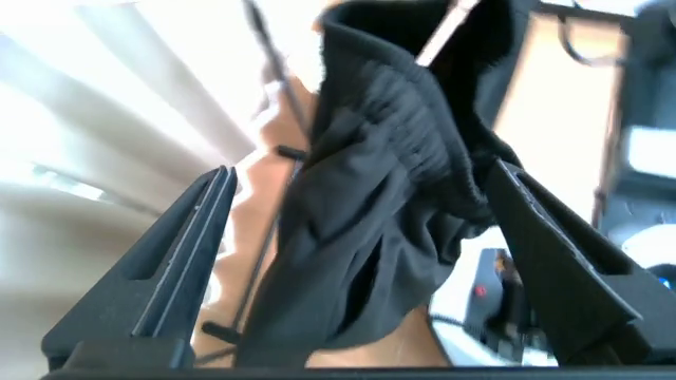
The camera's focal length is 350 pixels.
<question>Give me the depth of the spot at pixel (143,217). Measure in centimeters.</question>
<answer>92.4 cm</answer>
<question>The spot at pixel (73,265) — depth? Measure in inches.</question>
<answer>31.6 in</answer>
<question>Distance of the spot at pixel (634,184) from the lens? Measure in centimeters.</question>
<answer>40.0 cm</answer>
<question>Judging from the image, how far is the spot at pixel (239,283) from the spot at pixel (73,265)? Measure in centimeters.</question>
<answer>62.9 cm</answer>
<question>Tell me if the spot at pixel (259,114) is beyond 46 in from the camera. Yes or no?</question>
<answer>Yes</answer>
